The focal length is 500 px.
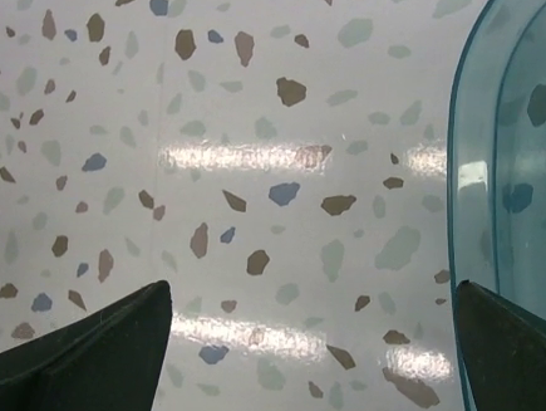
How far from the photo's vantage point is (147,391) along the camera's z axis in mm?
128

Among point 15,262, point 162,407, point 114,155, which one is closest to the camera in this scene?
point 162,407

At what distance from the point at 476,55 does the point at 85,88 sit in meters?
0.26

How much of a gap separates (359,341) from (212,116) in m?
0.15

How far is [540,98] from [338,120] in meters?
0.10

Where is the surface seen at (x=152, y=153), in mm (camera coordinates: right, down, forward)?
(-74, -31, 315)

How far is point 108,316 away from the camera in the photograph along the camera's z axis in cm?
11.4

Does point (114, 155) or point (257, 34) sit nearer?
point (257, 34)

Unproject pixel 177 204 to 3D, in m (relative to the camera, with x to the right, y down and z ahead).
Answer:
(-0.057, 0.000, 0.305)

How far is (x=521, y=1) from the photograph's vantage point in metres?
0.16

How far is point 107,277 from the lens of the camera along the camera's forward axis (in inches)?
12.72

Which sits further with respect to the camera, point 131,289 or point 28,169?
point 28,169

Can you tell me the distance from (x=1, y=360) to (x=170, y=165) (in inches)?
8.86

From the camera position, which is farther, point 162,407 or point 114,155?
point 114,155

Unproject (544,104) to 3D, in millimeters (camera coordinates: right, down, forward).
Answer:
(129, -48, 226)

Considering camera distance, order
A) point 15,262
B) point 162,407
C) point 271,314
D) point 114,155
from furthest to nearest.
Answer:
1. point 15,262
2. point 114,155
3. point 162,407
4. point 271,314

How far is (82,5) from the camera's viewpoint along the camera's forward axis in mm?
345

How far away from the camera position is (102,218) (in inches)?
12.89

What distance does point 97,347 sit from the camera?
10.1 centimetres

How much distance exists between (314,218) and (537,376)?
0.18 metres

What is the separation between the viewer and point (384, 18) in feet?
0.85

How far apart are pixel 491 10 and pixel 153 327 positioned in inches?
5.86

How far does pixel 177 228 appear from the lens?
30.4 centimetres
